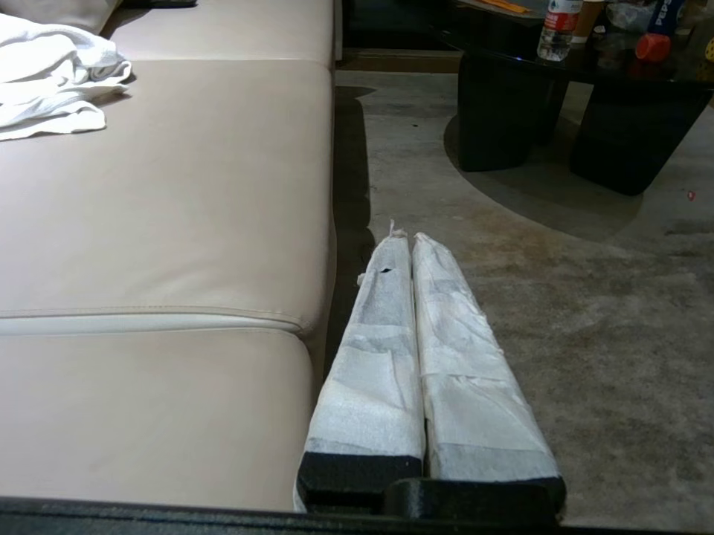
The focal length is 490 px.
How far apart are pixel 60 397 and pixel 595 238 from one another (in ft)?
4.202

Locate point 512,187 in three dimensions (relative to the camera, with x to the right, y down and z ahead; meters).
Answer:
(0.477, -0.246, 1.483)

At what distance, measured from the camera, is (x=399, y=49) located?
247.2cm

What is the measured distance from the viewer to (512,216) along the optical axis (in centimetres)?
136.1

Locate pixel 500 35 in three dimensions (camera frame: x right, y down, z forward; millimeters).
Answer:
(358, -582, 1205)

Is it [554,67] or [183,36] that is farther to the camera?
[183,36]

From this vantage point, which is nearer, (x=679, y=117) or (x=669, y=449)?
(x=669, y=449)

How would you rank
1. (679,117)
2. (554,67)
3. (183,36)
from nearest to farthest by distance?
1. (554,67)
2. (183,36)
3. (679,117)

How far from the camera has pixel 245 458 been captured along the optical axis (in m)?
0.343

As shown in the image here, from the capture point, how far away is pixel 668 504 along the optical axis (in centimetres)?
75.3

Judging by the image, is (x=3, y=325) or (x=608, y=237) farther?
(x=608, y=237)

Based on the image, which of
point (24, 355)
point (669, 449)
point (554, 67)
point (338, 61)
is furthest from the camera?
point (338, 61)

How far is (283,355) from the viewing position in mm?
417

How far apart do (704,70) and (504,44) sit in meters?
0.434

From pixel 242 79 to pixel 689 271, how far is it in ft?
3.787

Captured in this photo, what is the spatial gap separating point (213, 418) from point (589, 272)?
107.1cm

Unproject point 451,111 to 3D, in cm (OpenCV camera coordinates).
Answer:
(37.5, -62.2, 191.9)

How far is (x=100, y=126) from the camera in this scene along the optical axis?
707 mm

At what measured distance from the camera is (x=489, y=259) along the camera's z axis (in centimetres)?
121.1

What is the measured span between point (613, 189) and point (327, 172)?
1.180 m

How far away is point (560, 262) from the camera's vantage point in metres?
1.210

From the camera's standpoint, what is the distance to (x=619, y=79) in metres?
0.994

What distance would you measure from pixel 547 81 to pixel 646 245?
53.2cm
